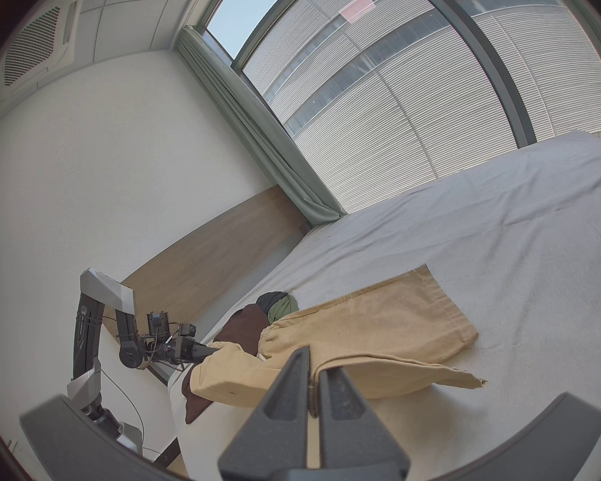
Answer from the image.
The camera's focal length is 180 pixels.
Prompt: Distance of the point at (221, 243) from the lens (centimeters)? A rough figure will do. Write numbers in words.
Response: One hundred eight centimetres

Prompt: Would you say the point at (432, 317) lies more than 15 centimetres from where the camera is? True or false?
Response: True

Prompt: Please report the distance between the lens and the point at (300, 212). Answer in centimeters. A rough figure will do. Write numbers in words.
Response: One hundred fifty-four centimetres

